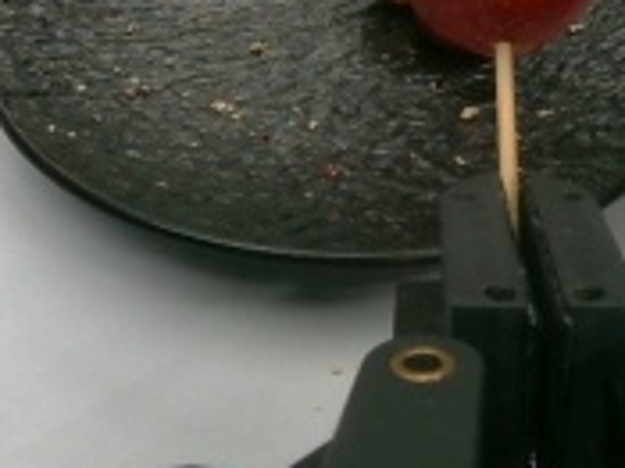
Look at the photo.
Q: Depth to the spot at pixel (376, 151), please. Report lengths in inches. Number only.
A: 8.4
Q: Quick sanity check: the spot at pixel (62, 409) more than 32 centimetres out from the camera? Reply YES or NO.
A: NO
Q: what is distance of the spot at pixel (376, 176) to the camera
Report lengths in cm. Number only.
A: 20.6
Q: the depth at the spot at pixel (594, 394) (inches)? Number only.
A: 3.0
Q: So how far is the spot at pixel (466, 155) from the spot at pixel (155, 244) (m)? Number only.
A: 0.086
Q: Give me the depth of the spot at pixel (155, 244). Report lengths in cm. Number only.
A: 20.6
